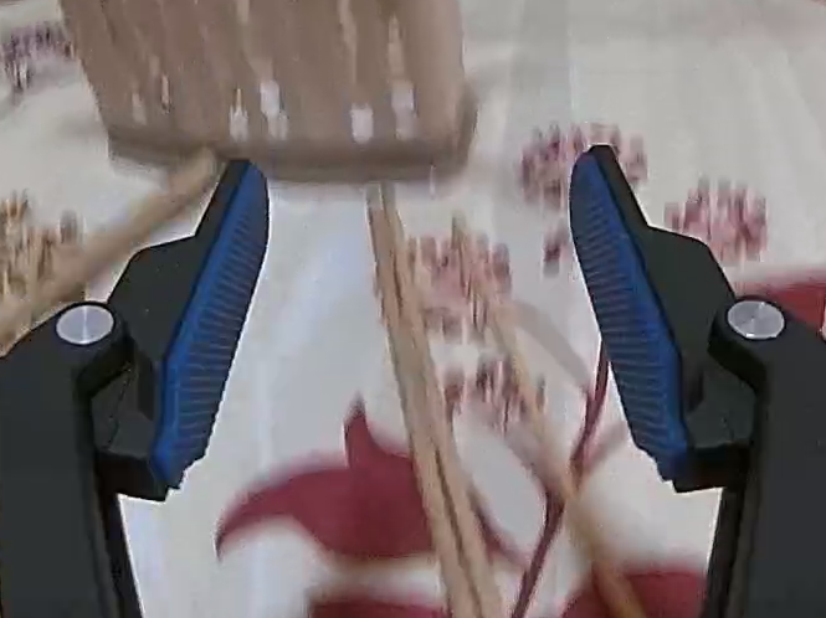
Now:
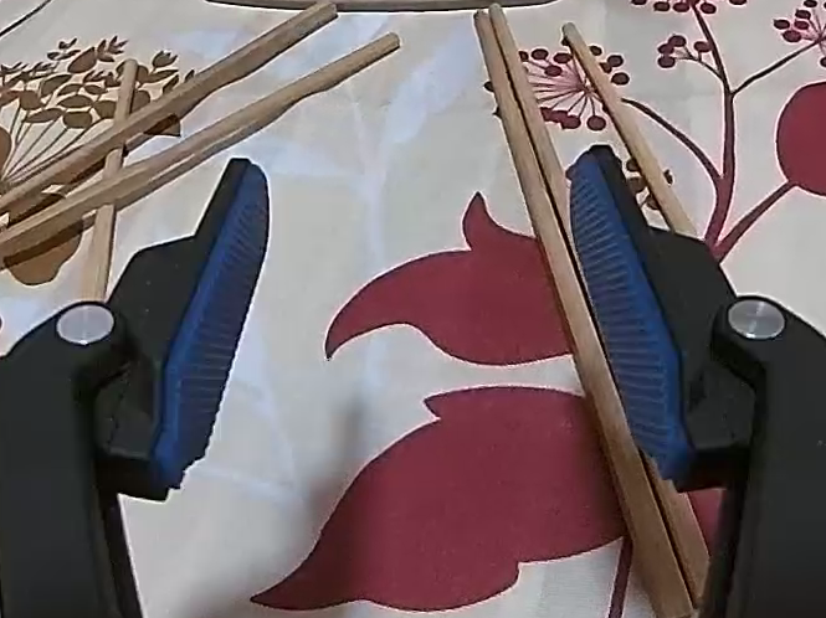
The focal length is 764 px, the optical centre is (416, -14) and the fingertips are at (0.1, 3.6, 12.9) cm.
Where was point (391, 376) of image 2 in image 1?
[277, 578]
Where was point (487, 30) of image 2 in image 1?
[378, 223]
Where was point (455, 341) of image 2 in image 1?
[333, 547]
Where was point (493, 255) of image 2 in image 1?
[370, 469]
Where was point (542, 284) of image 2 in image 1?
[414, 496]
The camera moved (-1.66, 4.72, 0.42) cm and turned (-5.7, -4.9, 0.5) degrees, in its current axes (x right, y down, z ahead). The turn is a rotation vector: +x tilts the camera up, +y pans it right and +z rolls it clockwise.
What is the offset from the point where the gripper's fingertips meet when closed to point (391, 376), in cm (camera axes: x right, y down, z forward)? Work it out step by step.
Same point in image 1: (277, 578)
Lens distortion: too large to triangulate
Depth by eye ≈ 17.5 cm
Right of the camera ≈ -0.6 cm
Down from the camera ≈ 9.9 cm
From the fingertips = (right, down, depth) − fingertips = (-0.6, 9.9, 17.5) − (0.1, 3.6, 12.9) = (-0.7, 6.3, 4.6) cm
Is that point where the fingertips would close? no
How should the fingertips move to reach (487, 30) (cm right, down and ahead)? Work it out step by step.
Same point in image 1: (378, 223)
Lens distortion: small
Without the rotation = (378, 223) rotated by (5.7, 4.9, -0.5) degrees = (445, 142)
Disparity in y = 142 − 30 = 112 px
Pixels from centre = 142 − (-14) = 156 px
Depth = (focal length × move down − pixels from centre × move ahead) / disparity = (764 × 4.72 − 156 × 0.42) / 112 = (3606.08 − 65.52) / 112 = 3540.56 / 112 = 31.6 cm
Right of the camera = (x − centre x) × depth / focal length = (487 − 416) × 31.6 / 764 = 2.9 cm
Down from the camera = (y − centre y) × depth / focal length = (30 − (-14)) × 31.6 / 764 = 1.8 cm
From the fingertips = (right, down, depth) − fingertips = (2.9, 1.8, 31.6) − (0.1, 3.6, 12.9) = (2.8, -1.8, 18.7) cm
Is that point where the fingertips would close? no
